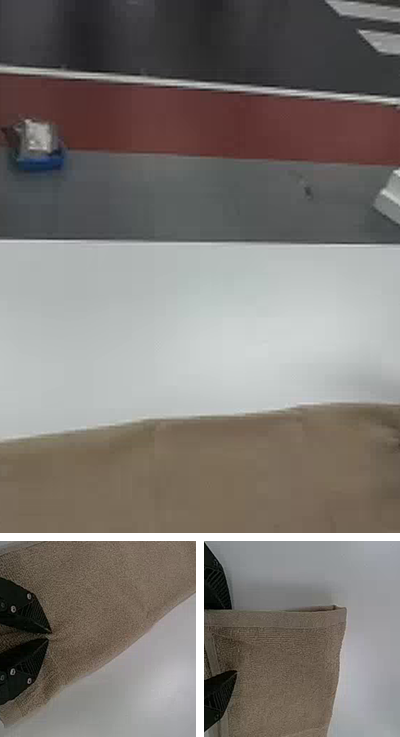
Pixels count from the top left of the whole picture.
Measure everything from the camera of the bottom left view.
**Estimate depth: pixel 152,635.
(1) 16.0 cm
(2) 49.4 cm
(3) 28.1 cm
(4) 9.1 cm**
(3) 28.1 cm

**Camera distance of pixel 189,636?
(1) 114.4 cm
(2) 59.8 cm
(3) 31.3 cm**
(3) 31.3 cm

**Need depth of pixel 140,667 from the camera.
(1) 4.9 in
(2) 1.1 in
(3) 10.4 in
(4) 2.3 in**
(3) 10.4 in

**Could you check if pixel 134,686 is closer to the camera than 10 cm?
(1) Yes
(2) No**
(2) No

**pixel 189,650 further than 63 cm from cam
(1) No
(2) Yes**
(1) No

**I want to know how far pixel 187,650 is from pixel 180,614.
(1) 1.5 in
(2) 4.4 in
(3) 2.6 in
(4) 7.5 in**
(3) 2.6 in

